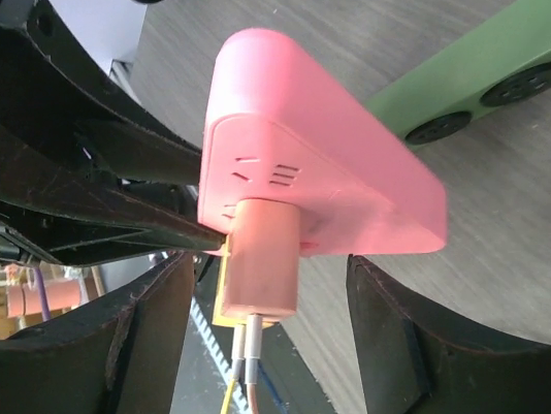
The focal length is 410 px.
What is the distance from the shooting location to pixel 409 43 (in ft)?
0.857

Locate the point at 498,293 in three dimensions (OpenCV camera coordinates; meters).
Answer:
(0.126, 0.049, 0.226)

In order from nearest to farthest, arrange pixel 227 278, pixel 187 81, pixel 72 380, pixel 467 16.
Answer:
pixel 72 380, pixel 227 278, pixel 467 16, pixel 187 81

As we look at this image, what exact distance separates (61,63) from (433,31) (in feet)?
0.688

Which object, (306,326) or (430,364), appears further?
(306,326)

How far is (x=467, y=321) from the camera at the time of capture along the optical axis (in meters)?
0.081

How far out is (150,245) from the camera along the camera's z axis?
0.668ft

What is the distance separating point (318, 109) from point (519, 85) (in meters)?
0.122

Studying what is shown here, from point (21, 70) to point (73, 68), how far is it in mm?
18

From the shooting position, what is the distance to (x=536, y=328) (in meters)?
0.212

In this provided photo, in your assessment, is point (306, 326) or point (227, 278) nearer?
point (227, 278)

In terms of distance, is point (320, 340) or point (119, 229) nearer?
point (119, 229)

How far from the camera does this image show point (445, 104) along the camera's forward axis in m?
0.198

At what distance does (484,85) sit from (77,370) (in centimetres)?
19.4

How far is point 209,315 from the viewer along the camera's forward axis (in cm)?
46.2

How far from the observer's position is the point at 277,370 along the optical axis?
0.378 metres

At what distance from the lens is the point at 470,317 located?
9.39 inches

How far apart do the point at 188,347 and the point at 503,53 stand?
46.0cm

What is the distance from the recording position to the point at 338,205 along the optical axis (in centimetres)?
15.4

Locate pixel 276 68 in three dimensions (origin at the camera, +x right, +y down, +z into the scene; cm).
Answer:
(0.0, -3.9, 11.3)

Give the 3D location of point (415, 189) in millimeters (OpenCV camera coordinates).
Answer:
(55, -7, 160)

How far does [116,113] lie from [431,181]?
138mm

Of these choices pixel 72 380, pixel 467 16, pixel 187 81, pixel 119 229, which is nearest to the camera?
pixel 72 380
